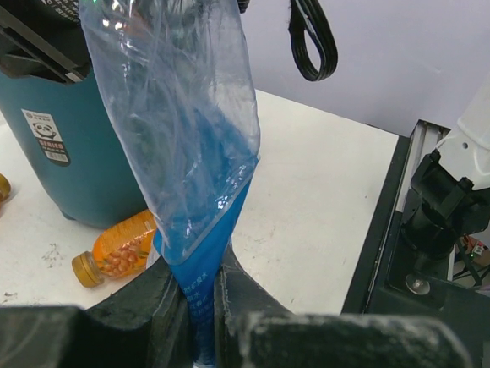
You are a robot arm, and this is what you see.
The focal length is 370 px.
Suppose the teal bin at (53, 112) gets flicked horizontally so it leaves the picture as soon as possible. Does it go left or right?
left
To slide the teal bin at (53, 112) away from the centre of the photo, which side of it should I push, right or left?
right
